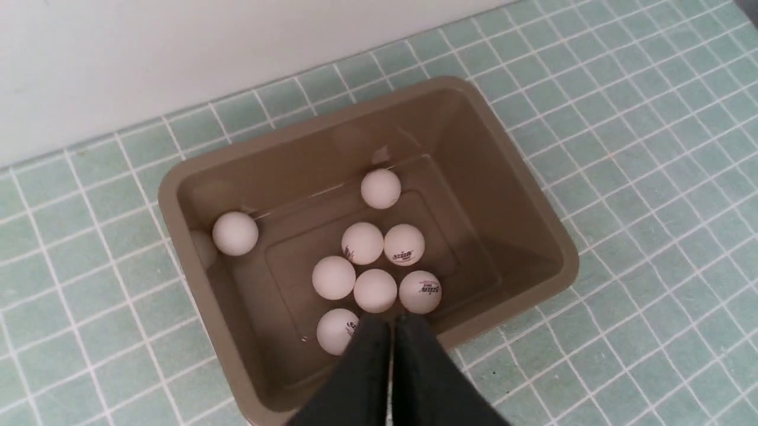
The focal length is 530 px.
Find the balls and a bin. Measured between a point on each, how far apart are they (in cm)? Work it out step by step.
Balls: pixel (374, 290), depth ≈ 47.5 cm
Bin: pixel (496, 165), depth ≈ 51.0 cm
Difference across the image ≈ 16.3 cm
Depth difference = 51.0 − 47.5 = 3.5 cm
Straight-line distance = √(difference across the image² + depth difference²) = √(16.3² + 3.5²) = 16.7 cm
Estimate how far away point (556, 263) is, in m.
0.47
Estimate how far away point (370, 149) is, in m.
0.53
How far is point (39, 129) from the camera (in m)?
0.48
